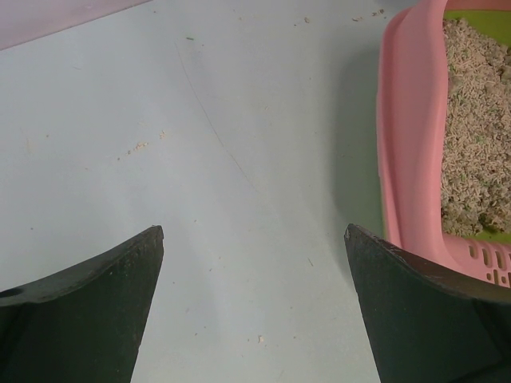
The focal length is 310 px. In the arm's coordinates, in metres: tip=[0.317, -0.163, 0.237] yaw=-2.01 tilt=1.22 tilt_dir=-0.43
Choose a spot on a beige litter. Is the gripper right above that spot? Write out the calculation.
Beige litter: pixel (476, 165)
Spot straight below the gripper: (261, 272)
Error right in the image: about 0.260 m
Error up in the image: about 0.120 m
Image right, in the arm's axes = (cos(yaw), sin(yaw)) = (cos(-2.01), sin(-2.01)) = (-0.425, -0.905)
Image up, in the arm's axes = (-sin(yaw), cos(yaw)) = (0.905, -0.425)
Move = error right * image right + error up * image up = 0.260 * (-0.425, -0.905) + 0.120 * (0.905, -0.425) = (-0.002, -0.286) m
New position = tip + move = (0.317, -0.163) + (-0.002, -0.286) = (0.315, -0.449) m
Distance to move = sqrt((-0.002)^2 + (-0.286)^2) = 0.286 m
Lined up (within 0.02 m)? 0.286 >= 0.02, so no
